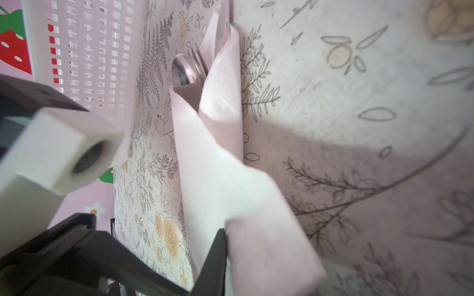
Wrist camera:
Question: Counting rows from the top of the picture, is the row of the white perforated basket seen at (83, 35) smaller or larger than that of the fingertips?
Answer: smaller

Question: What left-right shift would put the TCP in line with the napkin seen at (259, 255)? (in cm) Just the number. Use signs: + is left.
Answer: -1.3

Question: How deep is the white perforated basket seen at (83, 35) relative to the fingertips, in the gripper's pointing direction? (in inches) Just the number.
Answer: 6.5

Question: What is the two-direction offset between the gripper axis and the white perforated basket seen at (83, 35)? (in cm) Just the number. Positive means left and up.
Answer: +17.3, +10.7

